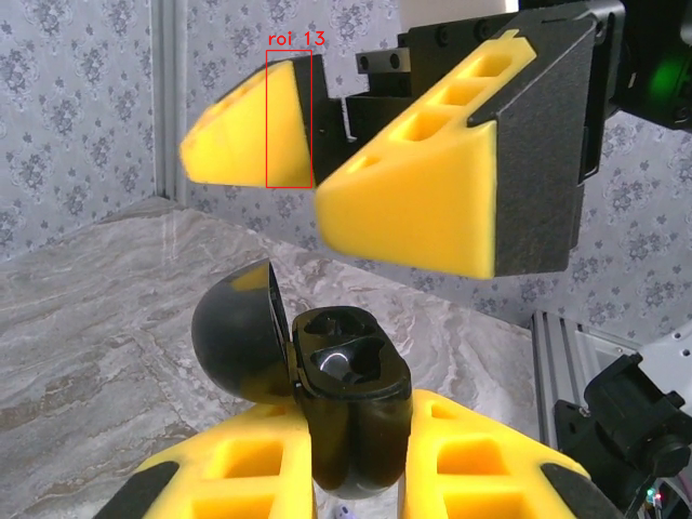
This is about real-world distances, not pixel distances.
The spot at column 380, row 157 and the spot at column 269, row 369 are 4.5 centimetres apart.
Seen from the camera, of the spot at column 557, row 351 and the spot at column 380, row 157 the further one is the spot at column 557, row 351.
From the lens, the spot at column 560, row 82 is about 8.2 centimetres away.
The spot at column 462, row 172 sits 8.0 centimetres from the camera.
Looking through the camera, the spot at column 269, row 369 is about 7.5 centimetres away.
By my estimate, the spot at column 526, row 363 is 60.6 centimetres from the camera.
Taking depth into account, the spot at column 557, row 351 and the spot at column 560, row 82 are 65.1 centimetres apart.
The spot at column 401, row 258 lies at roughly 8.8 centimetres from the camera.
